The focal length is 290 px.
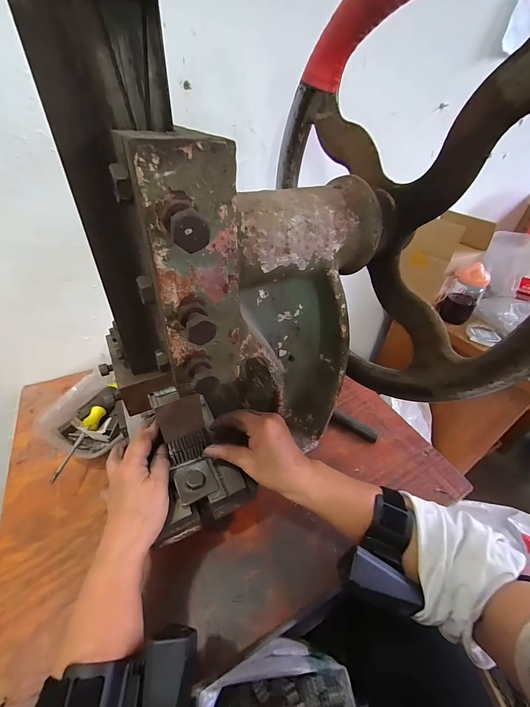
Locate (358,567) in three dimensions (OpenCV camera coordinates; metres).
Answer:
(0.082, 0.188, 0.257)

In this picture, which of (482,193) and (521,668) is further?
(482,193)

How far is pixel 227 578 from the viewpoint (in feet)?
1.098

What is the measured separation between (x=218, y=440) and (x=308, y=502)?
5.01 inches

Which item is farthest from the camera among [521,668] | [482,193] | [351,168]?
[482,193]

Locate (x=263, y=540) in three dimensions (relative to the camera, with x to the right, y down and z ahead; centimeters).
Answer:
(-0.2, 23.1, 36.2)

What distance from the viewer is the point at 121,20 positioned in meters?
0.132

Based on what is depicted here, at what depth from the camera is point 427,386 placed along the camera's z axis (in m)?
0.321

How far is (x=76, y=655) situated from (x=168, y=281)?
0.269 meters

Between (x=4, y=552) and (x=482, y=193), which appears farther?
(x=482, y=193)

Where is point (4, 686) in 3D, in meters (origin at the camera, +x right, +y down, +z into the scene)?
(-0.238, 0.305, 0.267)

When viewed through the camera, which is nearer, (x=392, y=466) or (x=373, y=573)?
(x=373, y=573)

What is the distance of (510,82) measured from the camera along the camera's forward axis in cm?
20.3

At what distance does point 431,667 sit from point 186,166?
68.8 centimetres

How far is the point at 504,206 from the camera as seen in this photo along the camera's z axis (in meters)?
0.938

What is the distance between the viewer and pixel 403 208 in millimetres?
296

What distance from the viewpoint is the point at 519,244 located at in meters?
0.879

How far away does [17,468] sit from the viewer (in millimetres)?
422

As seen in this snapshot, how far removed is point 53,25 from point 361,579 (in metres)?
0.404

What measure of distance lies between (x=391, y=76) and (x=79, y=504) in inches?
34.93

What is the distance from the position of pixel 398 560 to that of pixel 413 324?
23.4cm

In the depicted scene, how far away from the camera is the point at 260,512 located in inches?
15.01

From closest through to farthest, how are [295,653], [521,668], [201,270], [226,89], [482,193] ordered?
[201,270] < [521,668] < [226,89] < [295,653] < [482,193]
